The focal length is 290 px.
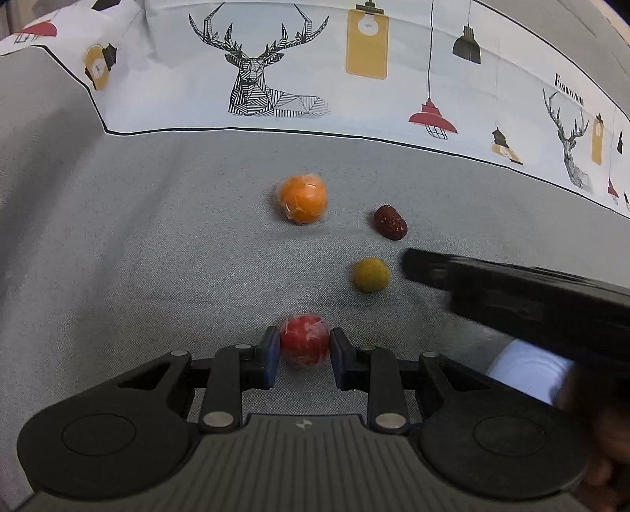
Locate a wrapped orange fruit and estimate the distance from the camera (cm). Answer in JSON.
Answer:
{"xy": [302, 198], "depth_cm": 21.8}

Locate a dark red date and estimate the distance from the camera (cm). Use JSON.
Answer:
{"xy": [390, 223], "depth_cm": 24.3}

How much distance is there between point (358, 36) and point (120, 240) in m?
0.393

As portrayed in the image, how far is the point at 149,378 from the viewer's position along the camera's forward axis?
0.258 feet

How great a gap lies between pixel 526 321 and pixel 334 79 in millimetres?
381

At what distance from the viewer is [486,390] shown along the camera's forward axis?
6.6cm

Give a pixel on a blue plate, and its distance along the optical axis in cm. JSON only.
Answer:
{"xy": [528, 370], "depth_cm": 18.4}

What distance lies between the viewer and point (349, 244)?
23.7cm

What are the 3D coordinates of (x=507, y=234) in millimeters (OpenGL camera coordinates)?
(224, 31, -270)

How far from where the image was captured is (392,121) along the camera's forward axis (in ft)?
1.140

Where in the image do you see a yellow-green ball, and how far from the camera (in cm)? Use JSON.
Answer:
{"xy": [370, 275], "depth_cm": 20.7}

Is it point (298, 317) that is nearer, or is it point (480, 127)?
point (298, 317)

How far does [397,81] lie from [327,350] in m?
0.384

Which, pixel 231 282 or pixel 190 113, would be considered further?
pixel 190 113

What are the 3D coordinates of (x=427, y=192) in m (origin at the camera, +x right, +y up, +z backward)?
(0.128, 0.074, -0.285)

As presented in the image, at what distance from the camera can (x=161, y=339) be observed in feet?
0.558

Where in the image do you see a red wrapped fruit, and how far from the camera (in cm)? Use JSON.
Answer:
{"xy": [305, 343], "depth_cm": 14.8}

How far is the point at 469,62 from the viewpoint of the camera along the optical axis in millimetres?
333

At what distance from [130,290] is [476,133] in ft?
1.593

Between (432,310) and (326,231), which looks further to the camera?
(326,231)

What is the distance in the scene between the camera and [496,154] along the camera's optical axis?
360mm

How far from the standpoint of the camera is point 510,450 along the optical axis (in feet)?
0.135
